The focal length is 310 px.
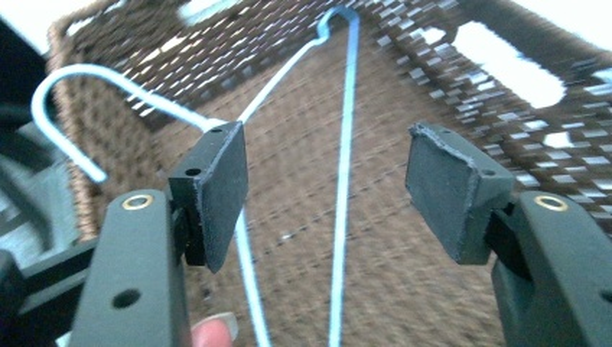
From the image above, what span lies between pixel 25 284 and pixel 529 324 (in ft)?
0.338

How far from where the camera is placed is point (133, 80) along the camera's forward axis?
0.908ft

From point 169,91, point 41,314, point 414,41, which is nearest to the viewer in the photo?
point 41,314

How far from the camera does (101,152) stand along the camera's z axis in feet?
0.644

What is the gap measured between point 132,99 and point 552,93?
0.323m

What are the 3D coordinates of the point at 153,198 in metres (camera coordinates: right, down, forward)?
(-0.037, 0.006, 0.075)

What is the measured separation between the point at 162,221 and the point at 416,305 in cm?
19.4

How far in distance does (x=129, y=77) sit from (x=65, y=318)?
0.259m

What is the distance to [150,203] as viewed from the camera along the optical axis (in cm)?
7.4

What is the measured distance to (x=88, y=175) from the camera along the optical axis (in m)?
0.170

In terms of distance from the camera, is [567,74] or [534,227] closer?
[534,227]

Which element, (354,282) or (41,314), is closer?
(41,314)

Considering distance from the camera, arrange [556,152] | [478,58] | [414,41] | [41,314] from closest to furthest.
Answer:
[41,314], [556,152], [478,58], [414,41]

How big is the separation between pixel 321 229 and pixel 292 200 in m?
0.034

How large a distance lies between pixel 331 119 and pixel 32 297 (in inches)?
9.82

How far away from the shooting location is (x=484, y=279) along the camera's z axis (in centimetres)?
21.1

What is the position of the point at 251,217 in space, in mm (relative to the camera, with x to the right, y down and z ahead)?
(-44, 36, 257)

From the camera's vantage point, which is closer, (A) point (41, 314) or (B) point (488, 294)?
(A) point (41, 314)

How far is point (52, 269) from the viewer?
0.222ft

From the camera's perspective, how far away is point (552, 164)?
201mm

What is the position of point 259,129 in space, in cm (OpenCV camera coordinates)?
(-4.4, -4.2, 29.5)

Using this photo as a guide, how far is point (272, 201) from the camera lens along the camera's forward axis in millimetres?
260

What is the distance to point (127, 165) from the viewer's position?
0.729ft
